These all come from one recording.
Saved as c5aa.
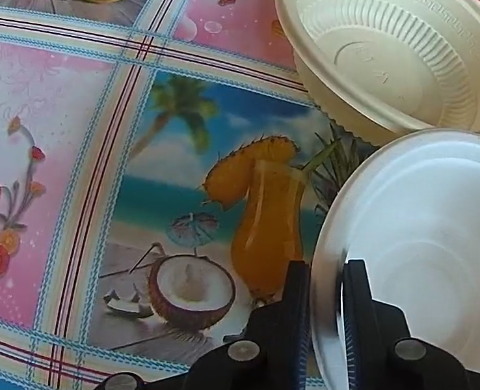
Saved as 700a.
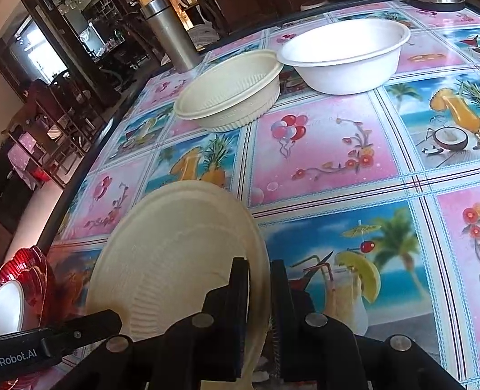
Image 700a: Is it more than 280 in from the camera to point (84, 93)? nope
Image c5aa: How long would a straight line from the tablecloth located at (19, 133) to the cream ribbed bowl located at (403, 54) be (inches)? 9 in
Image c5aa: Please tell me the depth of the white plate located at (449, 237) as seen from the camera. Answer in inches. 6 in
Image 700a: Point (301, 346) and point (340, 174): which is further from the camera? point (340, 174)
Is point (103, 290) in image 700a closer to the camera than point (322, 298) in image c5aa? nope
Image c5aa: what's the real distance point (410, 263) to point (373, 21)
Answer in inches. 6 in
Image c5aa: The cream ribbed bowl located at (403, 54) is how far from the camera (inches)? 9 in
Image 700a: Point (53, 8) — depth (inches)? 109 in
